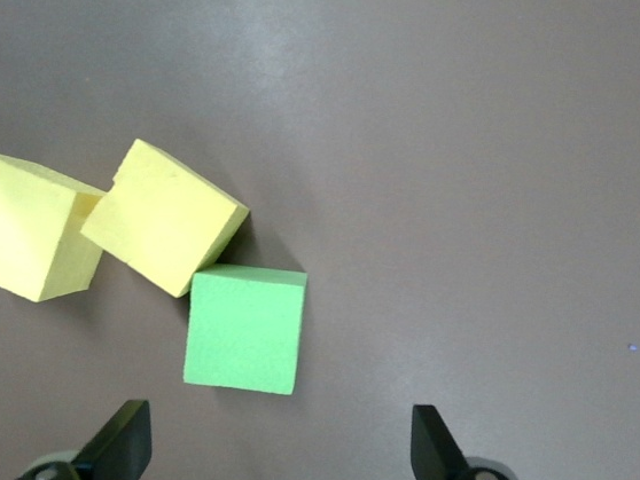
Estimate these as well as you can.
<question>How much distance separates the camera from the point at (64, 406), in mm? A rough figure will do. Answer in a sentence.</question>
<answer>From the viewpoint of this photo, the point at (64, 406) is 290 millimeters away.</answer>
<question>Taking depth into account, what's the distance between the point at (161, 290) and the point at (489, 385), in mm? A rough figure will do. Answer in a sentence.</question>
<answer>Measured in 3D, the distance from the point at (161, 290) to the point at (489, 385) is 231 millimeters.</answer>
<question>Estimate how far from the lens the point at (333, 140) is. In mm, please. A rough figure will do. Answer in a sentence.</question>
<answer>From the lens, the point at (333, 140) is about 293 millimeters away.</answer>
